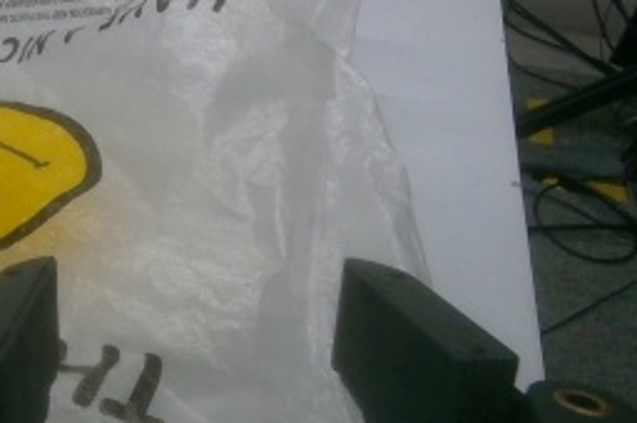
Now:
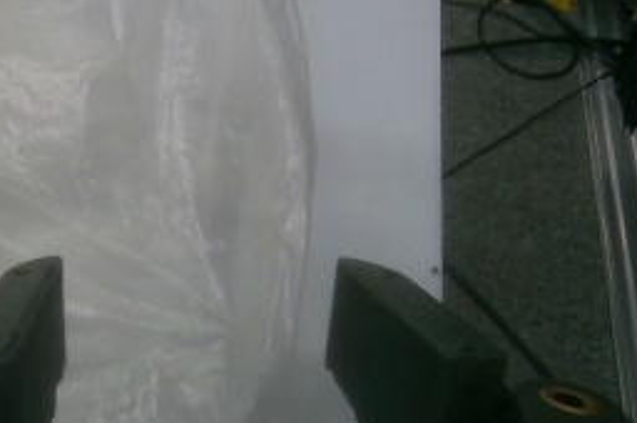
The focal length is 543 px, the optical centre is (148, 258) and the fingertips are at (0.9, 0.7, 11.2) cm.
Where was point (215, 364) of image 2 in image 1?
out of view
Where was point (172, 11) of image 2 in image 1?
[318, 232]
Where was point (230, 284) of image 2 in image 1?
out of view
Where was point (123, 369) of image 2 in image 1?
out of view
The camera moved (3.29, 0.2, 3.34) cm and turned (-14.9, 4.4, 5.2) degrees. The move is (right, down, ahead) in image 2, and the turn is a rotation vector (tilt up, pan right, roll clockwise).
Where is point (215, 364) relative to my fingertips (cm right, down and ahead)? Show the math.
In image 1: out of view, so can't triangulate
Depth by eye ~ 11.2 cm
Right of the camera = (x - centre x) * depth / focal length = (215 - 148) * 11.2 / 543 = 1.4 cm
Down from the camera = (y - centre y) * depth / focal length = (364 - 258) * 11.2 / 543 = 2.2 cm
Offset = (right, down, depth) - fingertips = (1.4, 2.2, 11.2) - (0.9, 0.7, 11.2) = (0.5, 1.5, 0.0) cm
Is that point where the fingertips would close? maybe
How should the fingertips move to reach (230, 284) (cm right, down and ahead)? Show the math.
In image 1: out of view, so can't triangulate
Depth by eye ~ 12.5 cm
Right of the camera = (x - centre x) * depth / focal length = (230 - 148) * 12.5 / 543 = 1.9 cm
Down from the camera = (y - centre y) * depth / focal length = (284 - 258) * 12.5 / 543 = 0.6 cm
Offset = (right, down, depth) - fingertips = (1.9, 0.6, 12.5) - (0.9, 0.7, 11.2) = (1.0, -0.1, 1.3) cm
Is that point where the fingertips would close? maybe
